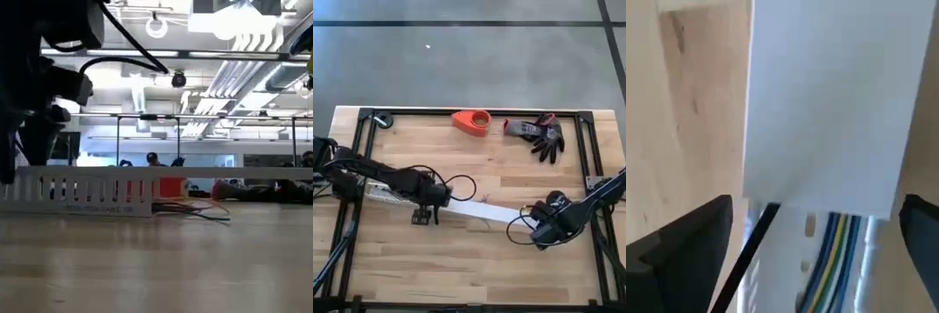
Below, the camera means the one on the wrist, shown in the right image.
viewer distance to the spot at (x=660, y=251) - 6.3 centimetres.
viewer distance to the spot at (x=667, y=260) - 6.1 centimetres.
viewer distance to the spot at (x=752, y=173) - 8.9 centimetres.
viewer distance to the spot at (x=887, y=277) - 15.4 centimetres.
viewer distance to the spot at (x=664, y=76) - 14.4 centimetres.
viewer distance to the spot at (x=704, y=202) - 15.9 centimetres.
